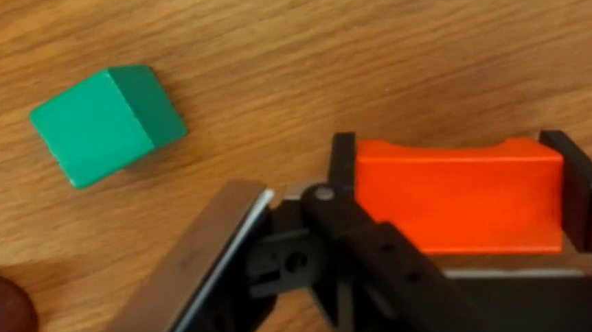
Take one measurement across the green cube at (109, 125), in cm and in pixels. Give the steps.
True size ~ 2.8 cm
Edge pixels: (83, 80), (131, 163)
Size in the image = sqrt((131 - 83)**2 + (163 - 80)**2) = 96 px
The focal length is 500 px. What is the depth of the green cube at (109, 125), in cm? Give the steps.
Distance from the camera = focal length * true size / size in the image = 500 * 2.8 / 96 = 14.6 cm
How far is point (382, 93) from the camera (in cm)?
17.8
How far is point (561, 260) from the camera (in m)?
0.183
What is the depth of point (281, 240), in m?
0.112
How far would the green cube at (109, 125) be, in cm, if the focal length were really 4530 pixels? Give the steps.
Distance from the camera = focal length * true size / size in the image = 4530 * 2.8 / 96 = 132.1 cm
